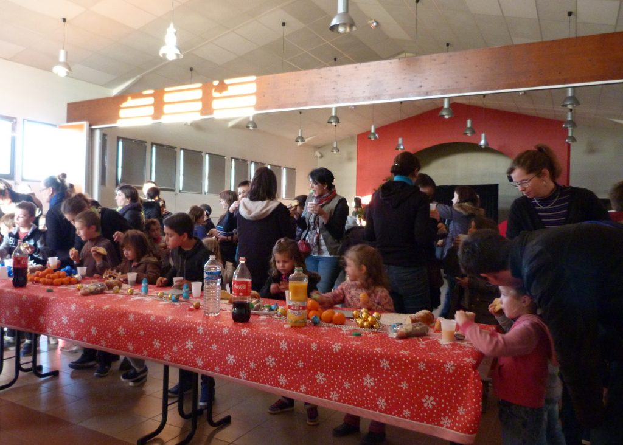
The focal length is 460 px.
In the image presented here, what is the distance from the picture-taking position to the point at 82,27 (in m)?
5.90

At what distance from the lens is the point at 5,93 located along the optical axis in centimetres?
637

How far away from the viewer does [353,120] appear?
12750 mm

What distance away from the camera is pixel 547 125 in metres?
11.7

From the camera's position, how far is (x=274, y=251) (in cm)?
262

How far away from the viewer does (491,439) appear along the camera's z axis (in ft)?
8.07

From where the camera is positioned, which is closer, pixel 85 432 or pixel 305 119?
pixel 85 432

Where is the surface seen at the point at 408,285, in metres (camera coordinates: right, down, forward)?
(0.53, 0.34, 2.53)

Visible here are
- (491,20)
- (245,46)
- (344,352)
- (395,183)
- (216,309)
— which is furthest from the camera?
(245,46)

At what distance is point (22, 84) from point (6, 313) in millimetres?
5189

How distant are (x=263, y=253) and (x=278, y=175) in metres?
9.90

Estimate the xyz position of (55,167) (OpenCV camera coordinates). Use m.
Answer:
(-3.89, -0.84, 7.06)

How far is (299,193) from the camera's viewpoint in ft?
44.7

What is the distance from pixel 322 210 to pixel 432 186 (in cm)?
98

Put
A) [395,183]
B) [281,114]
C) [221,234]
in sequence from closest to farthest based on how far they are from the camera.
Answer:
[395,183]
[221,234]
[281,114]

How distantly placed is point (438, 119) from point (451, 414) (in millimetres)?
12325

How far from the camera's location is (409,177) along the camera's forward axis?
105 inches

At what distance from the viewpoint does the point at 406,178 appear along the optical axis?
2.66 meters

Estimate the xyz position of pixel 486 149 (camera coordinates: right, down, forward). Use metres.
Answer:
(4.97, -2.08, 13.19)

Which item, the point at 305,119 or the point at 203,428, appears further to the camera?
the point at 305,119

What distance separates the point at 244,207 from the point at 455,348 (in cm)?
173

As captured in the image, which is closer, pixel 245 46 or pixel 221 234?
pixel 221 234

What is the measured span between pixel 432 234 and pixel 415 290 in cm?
31
